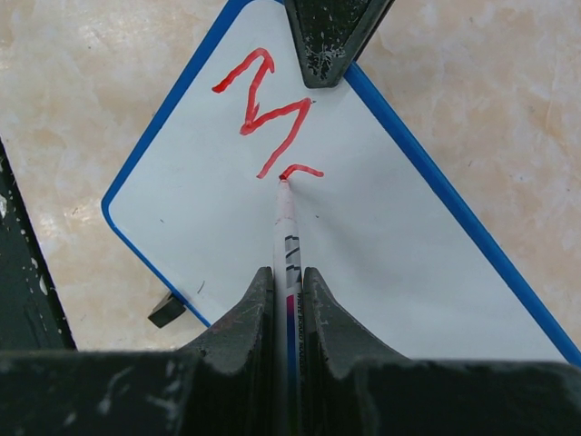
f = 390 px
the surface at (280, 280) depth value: 12.5 centimeters.
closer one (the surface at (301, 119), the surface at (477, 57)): The surface at (301, 119).
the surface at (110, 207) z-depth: 27.3 centimeters.
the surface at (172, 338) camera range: 31.3 centimeters.
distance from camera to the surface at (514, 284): 15.6 centimeters.
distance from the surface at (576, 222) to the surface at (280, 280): 37.8 centimeters.
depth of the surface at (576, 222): 37.3 centimeters.
